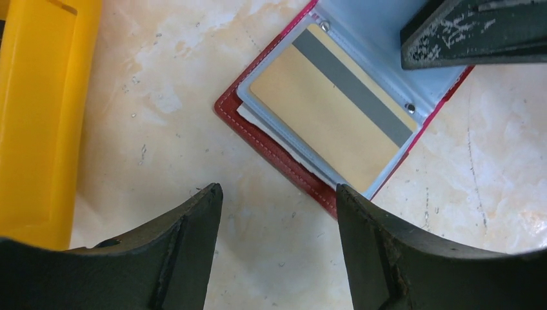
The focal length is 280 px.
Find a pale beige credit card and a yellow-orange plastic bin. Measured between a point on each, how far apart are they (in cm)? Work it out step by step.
Pale beige credit card: at (314, 87), depth ≈ 15.5 cm
Yellow-orange plastic bin: at (51, 26), depth ≈ 11.1 cm
Offset across the image ≈ 11.2 cm
Depth offset = 15.5 − 11.1 = 4.4 cm
Straight-line distance = √(offset across the image² + depth offset²) = √(11.2² + 4.4²) = 12.0 cm
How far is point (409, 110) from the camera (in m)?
0.167
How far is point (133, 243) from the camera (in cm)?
7.2
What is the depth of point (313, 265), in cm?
16.0
